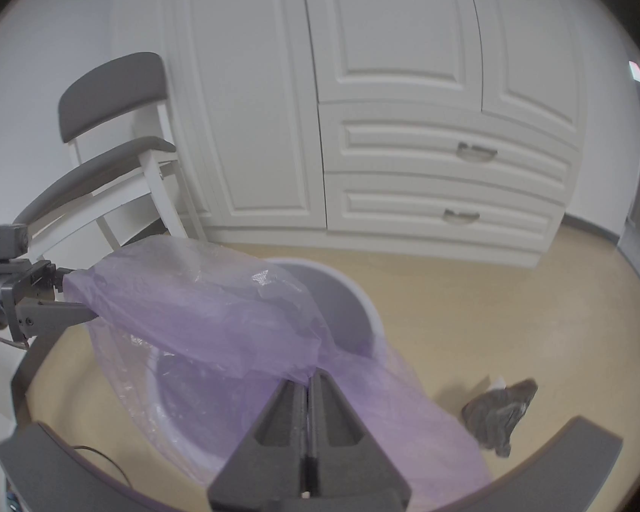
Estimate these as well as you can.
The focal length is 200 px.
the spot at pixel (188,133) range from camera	50.2 centimeters
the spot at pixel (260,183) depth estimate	57.7 centimeters
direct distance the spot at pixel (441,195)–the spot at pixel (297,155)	40.6 centimeters
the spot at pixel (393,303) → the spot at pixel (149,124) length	100.7 centimeters
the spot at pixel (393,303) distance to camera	47.5 centimeters
